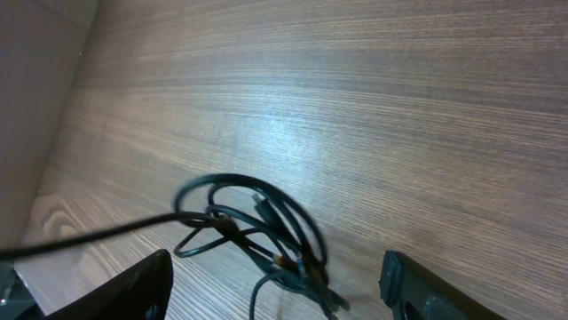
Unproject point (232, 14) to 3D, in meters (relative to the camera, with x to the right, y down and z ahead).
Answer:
(-0.082, -0.240, 0.476)

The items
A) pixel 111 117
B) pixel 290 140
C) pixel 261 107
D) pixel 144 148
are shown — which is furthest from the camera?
pixel 111 117

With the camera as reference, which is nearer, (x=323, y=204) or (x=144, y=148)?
(x=323, y=204)

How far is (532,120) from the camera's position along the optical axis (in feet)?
0.788

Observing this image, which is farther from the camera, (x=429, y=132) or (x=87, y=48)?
(x=87, y=48)

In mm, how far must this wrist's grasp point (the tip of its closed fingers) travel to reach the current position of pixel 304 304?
254

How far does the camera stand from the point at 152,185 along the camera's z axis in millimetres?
503

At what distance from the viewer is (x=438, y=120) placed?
27.8 centimetres

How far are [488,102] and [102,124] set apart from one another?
0.708 meters

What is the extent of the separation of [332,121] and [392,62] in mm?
91

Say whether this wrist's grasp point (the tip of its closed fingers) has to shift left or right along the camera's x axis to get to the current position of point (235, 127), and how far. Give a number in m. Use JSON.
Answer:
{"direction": "left", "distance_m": 0.067}

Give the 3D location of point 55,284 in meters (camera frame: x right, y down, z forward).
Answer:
(-0.496, 0.276, 0.626)

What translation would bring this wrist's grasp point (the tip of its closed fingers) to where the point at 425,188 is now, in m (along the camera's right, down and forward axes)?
(0.138, -0.007, 0.179)

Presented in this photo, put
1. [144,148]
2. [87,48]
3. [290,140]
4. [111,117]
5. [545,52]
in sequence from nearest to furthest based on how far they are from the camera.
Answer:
1. [545,52]
2. [290,140]
3. [144,148]
4. [111,117]
5. [87,48]

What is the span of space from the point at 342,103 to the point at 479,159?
15.0cm

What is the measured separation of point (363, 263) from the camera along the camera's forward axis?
291 mm

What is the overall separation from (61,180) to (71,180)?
2.19 inches

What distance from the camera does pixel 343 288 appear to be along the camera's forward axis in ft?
0.974

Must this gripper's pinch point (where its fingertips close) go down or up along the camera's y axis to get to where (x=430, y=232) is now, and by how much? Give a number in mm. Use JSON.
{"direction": "down", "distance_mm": 33}

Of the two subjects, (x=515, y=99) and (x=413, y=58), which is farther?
(x=413, y=58)

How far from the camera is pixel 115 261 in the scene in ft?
1.703

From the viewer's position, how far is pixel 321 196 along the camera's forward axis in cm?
32.9

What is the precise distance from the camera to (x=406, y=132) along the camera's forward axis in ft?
0.962

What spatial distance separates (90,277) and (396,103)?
62.7 cm

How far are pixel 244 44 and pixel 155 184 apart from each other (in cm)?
27.9

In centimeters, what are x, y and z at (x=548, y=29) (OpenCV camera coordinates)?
(23.0, -11.2, 24.6)

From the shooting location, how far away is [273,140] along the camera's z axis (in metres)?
0.381
